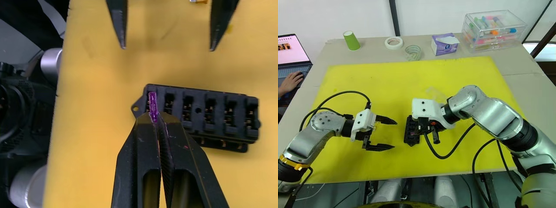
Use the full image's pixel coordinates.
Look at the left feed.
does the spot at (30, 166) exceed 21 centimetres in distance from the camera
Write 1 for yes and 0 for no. 1
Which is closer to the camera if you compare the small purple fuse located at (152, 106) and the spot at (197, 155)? The spot at (197, 155).
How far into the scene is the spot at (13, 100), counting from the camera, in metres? About 0.255 metres.
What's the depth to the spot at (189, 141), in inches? Estimated at 2.7 inches.
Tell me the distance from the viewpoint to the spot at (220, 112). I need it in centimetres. The spot at (220, 112) sits about 13.4 centimetres away.
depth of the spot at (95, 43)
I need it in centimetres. I'd estimate 20.0 centimetres.
